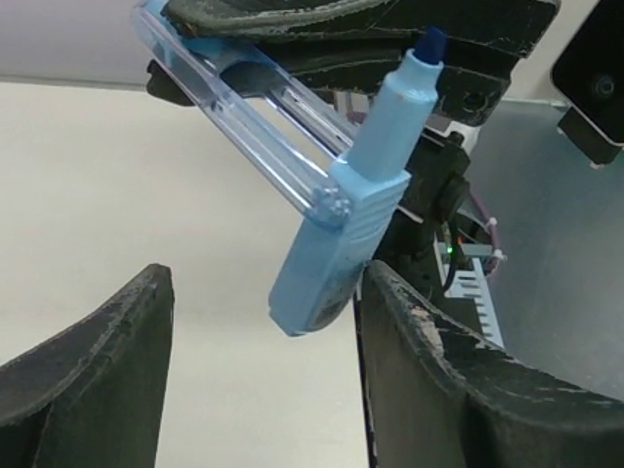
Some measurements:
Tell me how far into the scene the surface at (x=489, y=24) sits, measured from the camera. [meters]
0.193
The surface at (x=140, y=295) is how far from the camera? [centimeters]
11.7
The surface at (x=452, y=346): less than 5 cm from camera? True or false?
false
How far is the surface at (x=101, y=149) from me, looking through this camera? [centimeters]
67.6
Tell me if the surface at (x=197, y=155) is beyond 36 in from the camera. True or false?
false
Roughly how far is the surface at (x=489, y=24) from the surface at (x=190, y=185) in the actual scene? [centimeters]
50.2
